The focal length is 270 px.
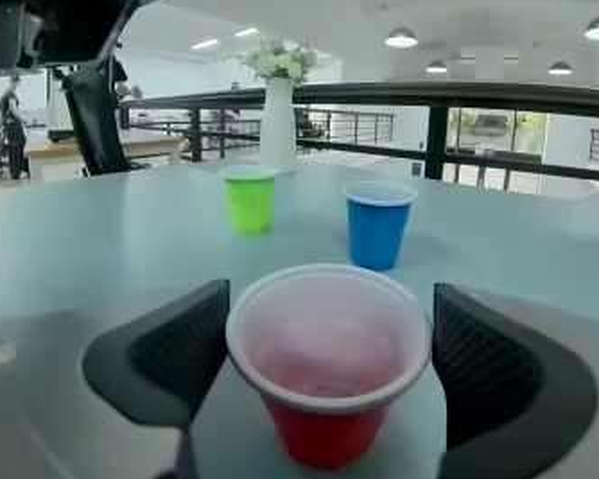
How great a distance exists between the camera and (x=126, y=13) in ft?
0.510

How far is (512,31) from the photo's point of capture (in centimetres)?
317.3

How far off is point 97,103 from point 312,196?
0.544m

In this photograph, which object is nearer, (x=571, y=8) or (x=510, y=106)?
(x=510, y=106)

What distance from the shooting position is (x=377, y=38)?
16.474 ft

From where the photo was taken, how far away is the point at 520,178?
534.1cm

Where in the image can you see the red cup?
(329, 379)

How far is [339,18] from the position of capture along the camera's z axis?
4.152m

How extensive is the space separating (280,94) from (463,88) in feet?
1.733

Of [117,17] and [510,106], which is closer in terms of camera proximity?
[117,17]

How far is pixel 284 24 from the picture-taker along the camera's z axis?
3.620 metres

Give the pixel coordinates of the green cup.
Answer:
[248,198]

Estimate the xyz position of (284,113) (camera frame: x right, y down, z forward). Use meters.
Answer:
(-0.043, -0.299, 0.609)

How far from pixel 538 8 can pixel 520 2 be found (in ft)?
1.253

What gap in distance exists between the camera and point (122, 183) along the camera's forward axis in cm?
56.5

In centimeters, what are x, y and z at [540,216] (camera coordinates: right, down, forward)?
(43.0, -1.4, 38.6)

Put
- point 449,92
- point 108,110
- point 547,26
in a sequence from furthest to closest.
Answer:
point 547,26
point 449,92
point 108,110

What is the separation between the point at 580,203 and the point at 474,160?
34.3cm

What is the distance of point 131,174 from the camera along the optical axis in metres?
0.640
